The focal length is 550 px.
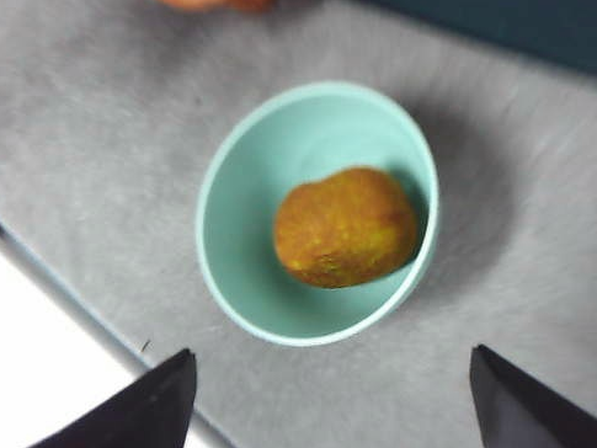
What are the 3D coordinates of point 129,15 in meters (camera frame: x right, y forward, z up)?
(-0.122, 0.417, 0.152)

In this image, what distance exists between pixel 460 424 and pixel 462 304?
2.14 inches

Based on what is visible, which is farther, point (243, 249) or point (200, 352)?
point (200, 352)

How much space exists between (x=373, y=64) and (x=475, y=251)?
12.2 cm

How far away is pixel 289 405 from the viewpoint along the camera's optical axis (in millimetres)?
290

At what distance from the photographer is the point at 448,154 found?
281 millimetres

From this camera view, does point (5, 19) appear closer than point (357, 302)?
No

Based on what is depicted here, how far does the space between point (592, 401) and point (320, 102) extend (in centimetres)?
17.7

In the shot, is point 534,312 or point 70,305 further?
point 70,305

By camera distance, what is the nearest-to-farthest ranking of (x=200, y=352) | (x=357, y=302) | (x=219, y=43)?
(x=357, y=302), (x=200, y=352), (x=219, y=43)

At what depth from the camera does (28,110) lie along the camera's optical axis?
1.460 ft

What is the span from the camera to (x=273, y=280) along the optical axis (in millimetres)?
277

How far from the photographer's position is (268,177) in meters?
0.289

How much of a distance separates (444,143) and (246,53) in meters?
0.148

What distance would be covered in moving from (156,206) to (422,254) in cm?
20.8

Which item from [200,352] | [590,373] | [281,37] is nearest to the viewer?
[590,373]

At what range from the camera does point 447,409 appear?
0.253 m

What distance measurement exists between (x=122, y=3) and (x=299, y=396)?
1.036 ft

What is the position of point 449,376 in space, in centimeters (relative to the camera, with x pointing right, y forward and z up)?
(7.1, 25.6, -7.1)

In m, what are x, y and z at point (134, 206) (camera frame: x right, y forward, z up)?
(-0.107, 0.372, 0.012)

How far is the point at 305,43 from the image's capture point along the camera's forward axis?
0.338 metres

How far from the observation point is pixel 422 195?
262mm

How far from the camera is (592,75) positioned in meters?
0.253
